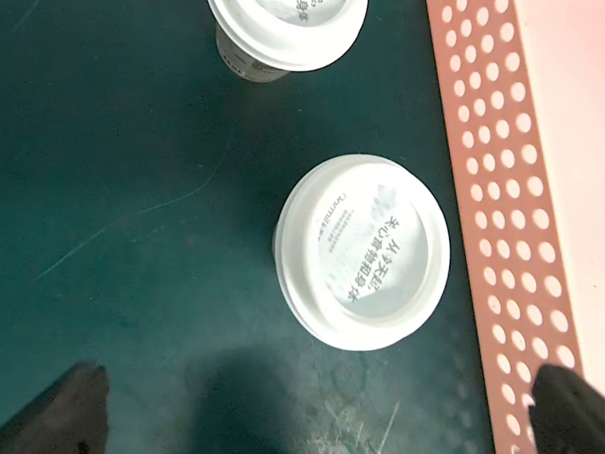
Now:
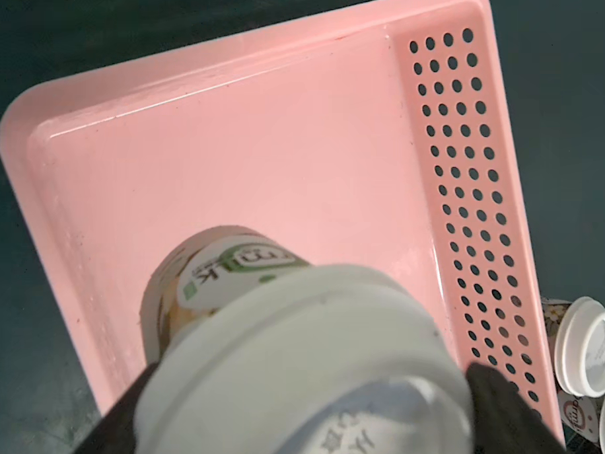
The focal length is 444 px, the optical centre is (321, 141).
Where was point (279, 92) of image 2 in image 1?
[574, 16]
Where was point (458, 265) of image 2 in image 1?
out of view
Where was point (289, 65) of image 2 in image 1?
out of view
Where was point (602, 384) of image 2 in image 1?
out of view
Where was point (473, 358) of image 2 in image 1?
out of view
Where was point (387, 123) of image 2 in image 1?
out of view
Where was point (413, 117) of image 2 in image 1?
out of view
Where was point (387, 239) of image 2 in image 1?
out of view
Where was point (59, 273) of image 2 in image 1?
out of view
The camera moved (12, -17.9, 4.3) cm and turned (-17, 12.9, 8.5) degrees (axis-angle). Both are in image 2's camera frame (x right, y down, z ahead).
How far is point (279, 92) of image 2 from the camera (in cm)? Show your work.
In image 1: (574, 16)
Lens distortion: small, but non-square pixels can throw off triangulation
Depth by eye: about 27.8 cm
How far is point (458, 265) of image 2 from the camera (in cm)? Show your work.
In image 1: out of view, so can't triangulate
Depth by eye: about 34.6 cm
